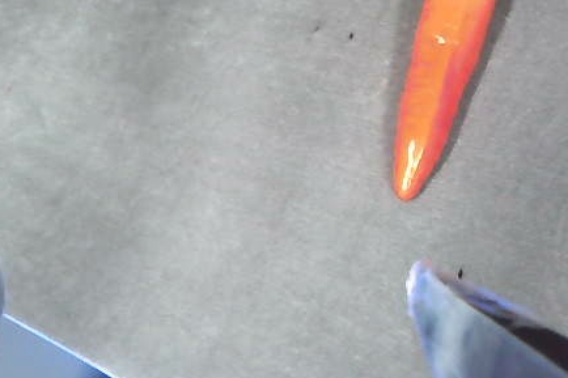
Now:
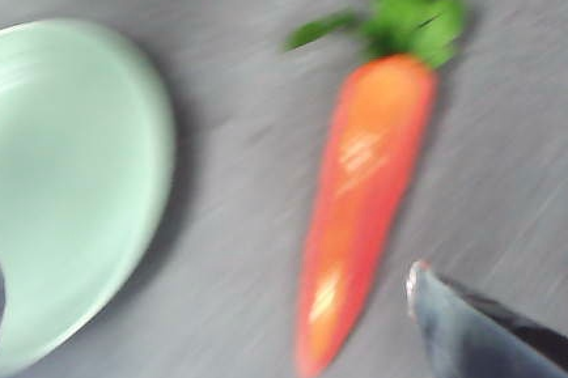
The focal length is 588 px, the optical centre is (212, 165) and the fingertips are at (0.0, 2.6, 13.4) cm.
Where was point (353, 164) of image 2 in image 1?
[437, 42]
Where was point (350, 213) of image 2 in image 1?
[434, 79]
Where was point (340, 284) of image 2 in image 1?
[427, 134]
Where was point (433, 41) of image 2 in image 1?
out of view
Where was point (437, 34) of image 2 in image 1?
out of view
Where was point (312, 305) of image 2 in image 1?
[403, 149]
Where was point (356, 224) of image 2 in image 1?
[439, 88]
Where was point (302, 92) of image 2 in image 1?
[386, 3]
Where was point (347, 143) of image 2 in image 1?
[431, 27]
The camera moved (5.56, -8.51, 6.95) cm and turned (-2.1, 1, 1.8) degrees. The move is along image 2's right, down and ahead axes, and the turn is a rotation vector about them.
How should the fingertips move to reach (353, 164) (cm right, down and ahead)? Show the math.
In image 1: (437, 42)
Lens distortion: small
With the camera's turn undone = (437, 42) rotated by (2.1, -1, -1.8) degrees = (423, 13)
Shift in y = 13 - 164 = -151 px
Pixels from centre = 13 - 165 = -152 px
Depth = (focal length * move down - pixels from centre * move ahead) / shift = (588 * (-8.51) - (-152) * 6.95) / (-151) = (-5003.88 - (-1056.4)) / (-151) = -3947.48 / (-151) = 26.1 cm
Right of the camera = (x - centre x) * depth / focal length = (353 - 212) * 26.1 / 588 = 6.3 cm
Down from the camera = (y - centre y) * depth / focal length = (164 - 165) * 26.1 / 588 = 0.0 cm
From the fingertips = (right, down, depth) - fingertips = (6.3, 0.0, 26.1) - (0.0, 2.6, 13.4) = (6.3, -2.6, 12.7) cm
Between the fingers? no
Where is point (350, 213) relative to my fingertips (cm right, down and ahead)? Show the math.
In image 1: (434, 79)
Lens distortion: small
With the camera's turn undone = (434, 79) rotated by (2.1, -1, -1.8) degrees = (421, 51)
Shift in y = 51 - 213 = -162 px
Pixels from centre = 51 - 165 = -114 px
Depth = (focal length * move down - pixels from centre * move ahead) / shift = (588 * (-8.51) - (-114) * 6.95) / (-162) = (-5003.88 - (-792.3)) / (-162) = -4211.58 / (-162) = 26.0 cm
Right of the camera = (x - centre x) * depth / focal length = (350 - 212) * 26.0 / 588 = 6.1 cm
Down from the camera = (y - centre y) * depth / focal length = (213 - 165) * 26.0 / 588 = 2.1 cm
From the fingertips = (right, down, depth) - fingertips = (6.1, 2.1, 26.0) - (0.0, 2.6, 13.4) = (6.1, -0.5, 12.6) cm
Between the fingers? no
